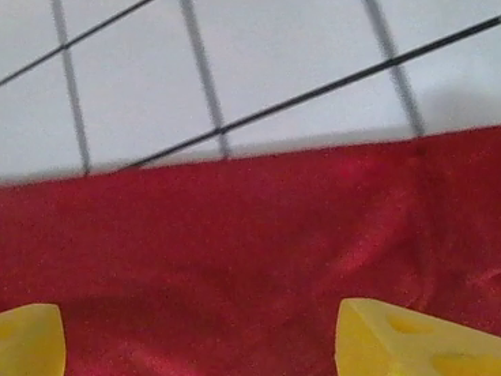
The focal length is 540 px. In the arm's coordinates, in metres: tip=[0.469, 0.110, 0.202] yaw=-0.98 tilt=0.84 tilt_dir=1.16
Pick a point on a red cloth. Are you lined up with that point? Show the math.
Red cloth: at (198, 278)
Going straight down, the gripper lands at: (403, 274)
Offset right in the picture ≈ -0.110 m
Offset up in the picture ≈ -0.002 m
Picture right, in the arm's axes = (cos(yaw), sin(yaw)) = (cos(-0.98), sin(-0.98)) = (0.557, -0.830)
Picture up, in the arm's axes = (-sin(yaw), cos(yaw)) = (0.830, 0.557)
Move = offset right · picture right + offset up · picture up = -0.110 · (0.557, -0.830) + (-0.002) · (0.830, 0.557) = (-0.063, 0.090) m
New position = tip + move = (0.469, 0.110) + (-0.063, 0.090) = (0.406, 0.200) m
Length of the move = √((-0.063)² + 0.090²) = 0.110 m
Lined up (within 0.02 m)? 0.110 ≥ 0.02, so no
